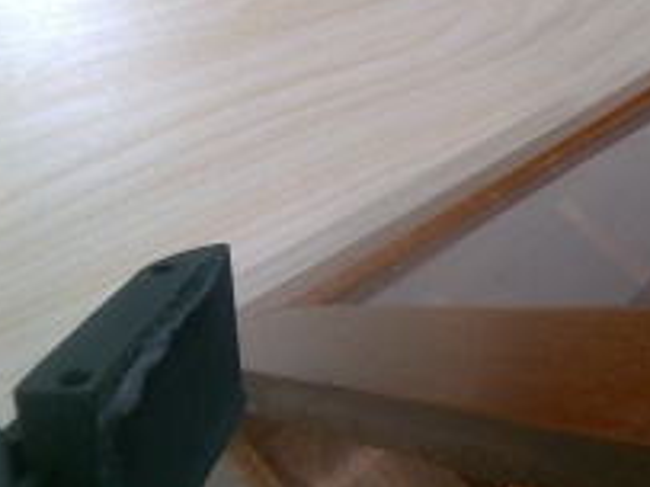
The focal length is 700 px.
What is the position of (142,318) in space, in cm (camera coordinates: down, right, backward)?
(0.8, -1.9, -7.9)

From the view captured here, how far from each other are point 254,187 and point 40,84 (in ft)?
0.296

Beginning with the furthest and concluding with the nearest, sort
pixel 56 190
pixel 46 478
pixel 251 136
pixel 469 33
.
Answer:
1. pixel 469 33
2. pixel 251 136
3. pixel 56 190
4. pixel 46 478

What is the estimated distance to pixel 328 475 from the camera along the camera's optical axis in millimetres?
199

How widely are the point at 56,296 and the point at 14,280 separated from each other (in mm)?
13

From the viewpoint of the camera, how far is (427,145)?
0.972 feet

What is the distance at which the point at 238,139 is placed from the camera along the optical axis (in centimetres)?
27.9

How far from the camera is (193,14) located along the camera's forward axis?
1.052ft

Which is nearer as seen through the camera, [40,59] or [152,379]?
[152,379]

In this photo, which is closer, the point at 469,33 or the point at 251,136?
the point at 251,136

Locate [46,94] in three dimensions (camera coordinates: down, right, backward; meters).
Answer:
(-0.056, -0.102, -0.275)

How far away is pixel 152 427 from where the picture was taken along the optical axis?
0.241ft

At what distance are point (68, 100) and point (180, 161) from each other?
49mm

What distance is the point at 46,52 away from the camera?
289mm

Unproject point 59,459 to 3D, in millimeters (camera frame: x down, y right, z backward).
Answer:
(20, -24, -67)

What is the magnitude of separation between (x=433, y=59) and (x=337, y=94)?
6.1 centimetres

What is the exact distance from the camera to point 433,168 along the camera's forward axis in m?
0.289

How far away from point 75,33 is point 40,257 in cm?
11.2

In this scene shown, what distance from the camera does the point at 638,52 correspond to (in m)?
0.379

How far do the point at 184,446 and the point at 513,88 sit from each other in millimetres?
294

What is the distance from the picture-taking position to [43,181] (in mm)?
251

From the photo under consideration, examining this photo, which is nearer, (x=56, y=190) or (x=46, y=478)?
(x=46, y=478)

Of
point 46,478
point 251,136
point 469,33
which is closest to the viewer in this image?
point 46,478
